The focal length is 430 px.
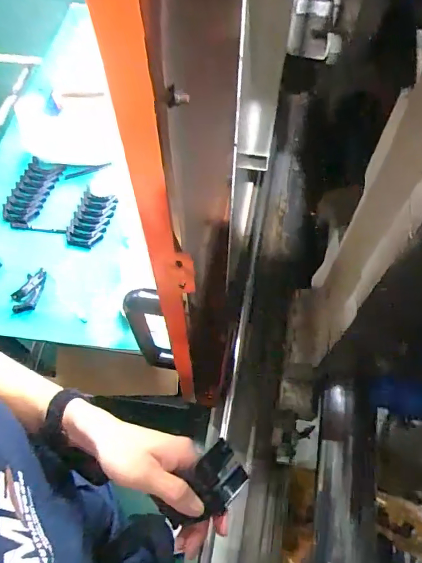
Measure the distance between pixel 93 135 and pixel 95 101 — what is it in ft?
0.289

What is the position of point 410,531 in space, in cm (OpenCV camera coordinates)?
(56.4, 70.7, 119.8)

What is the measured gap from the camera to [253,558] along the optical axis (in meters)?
0.562

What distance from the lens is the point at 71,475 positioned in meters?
0.454

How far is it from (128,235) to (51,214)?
0.668 ft

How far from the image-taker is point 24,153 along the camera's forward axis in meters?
1.102

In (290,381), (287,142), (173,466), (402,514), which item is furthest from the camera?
(402,514)

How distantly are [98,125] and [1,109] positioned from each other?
1.364m

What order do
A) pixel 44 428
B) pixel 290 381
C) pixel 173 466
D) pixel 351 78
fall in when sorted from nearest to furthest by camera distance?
1. pixel 173 466
2. pixel 44 428
3. pixel 290 381
4. pixel 351 78

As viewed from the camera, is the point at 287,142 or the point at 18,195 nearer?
the point at 287,142

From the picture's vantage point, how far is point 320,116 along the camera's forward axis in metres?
0.788

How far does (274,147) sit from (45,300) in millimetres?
583

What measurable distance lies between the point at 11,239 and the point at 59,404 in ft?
2.316

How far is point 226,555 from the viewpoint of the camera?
56.3cm

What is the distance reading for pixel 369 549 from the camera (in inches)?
47.02

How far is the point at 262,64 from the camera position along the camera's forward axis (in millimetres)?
498

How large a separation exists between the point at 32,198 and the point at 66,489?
2.642 feet

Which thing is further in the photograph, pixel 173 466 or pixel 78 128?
pixel 78 128

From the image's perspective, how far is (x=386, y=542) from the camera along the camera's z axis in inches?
46.95

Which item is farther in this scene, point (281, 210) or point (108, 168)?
point (108, 168)

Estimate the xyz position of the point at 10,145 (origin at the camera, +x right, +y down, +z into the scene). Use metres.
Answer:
(-0.509, -0.345, 1.100)

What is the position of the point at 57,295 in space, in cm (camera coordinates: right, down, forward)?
(-34.1, 3.2, 95.1)

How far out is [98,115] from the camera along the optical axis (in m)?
1.130
